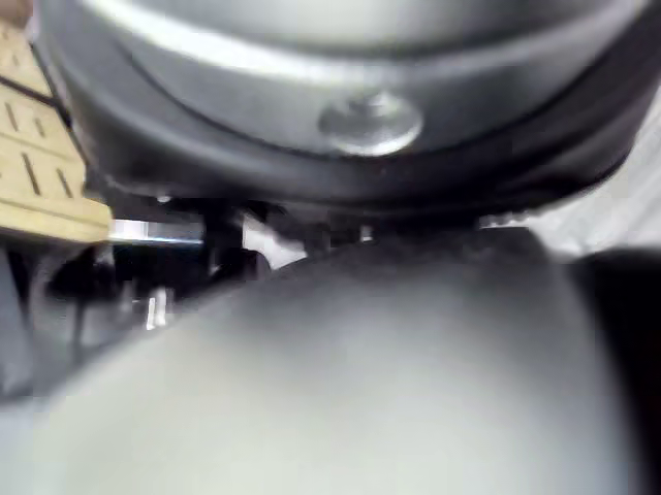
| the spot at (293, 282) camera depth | 6.9 cm |
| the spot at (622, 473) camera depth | 3.6 cm |
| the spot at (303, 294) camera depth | 6.1 cm |
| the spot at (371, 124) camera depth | 5.0 cm |
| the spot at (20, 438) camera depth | 6.9 cm |
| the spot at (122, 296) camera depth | 7.7 cm |
